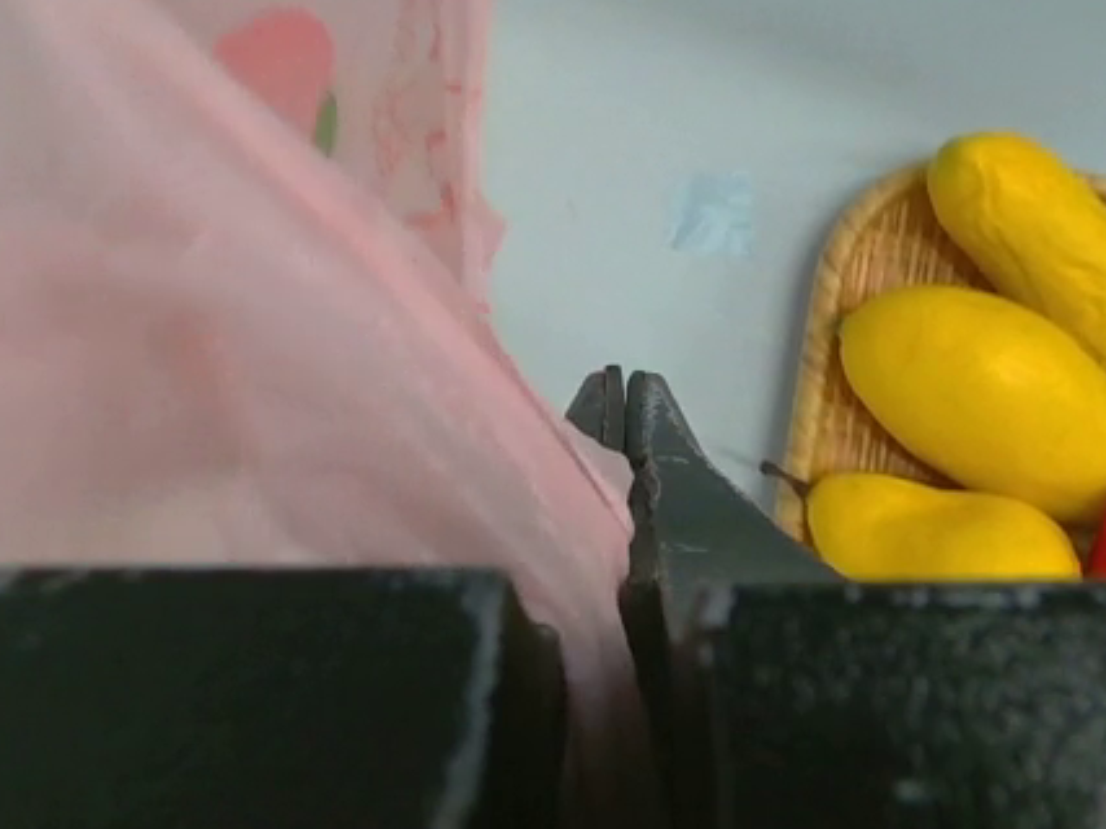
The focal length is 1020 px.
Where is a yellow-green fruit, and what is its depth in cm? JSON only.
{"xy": [881, 529], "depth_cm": 31.7}
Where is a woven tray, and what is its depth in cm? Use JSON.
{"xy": [889, 244], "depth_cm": 36.8}
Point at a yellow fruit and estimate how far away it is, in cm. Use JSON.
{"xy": [1008, 200], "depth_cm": 32.8}
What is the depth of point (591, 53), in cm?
39.3
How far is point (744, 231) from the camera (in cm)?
38.4
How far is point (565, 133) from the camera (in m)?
0.387
